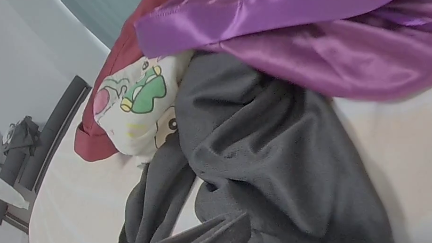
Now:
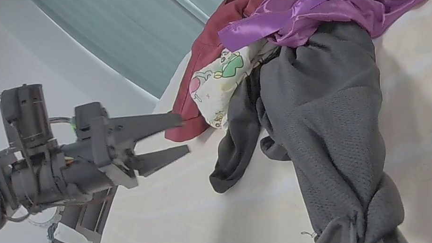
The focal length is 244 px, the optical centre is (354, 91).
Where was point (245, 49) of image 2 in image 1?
[171, 63]
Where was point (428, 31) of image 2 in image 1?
out of view
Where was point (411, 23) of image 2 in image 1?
out of view
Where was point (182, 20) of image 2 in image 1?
out of view
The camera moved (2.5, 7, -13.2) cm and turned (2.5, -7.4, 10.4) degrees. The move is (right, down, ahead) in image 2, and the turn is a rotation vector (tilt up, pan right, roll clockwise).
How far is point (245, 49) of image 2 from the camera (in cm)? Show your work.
Match in image 1: (171, 63)
Lens distortion: too large to triangulate
Depth: about 31.9 cm
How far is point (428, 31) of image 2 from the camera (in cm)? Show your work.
Match in image 1: out of view, so can't triangulate
Depth: about 23.4 cm
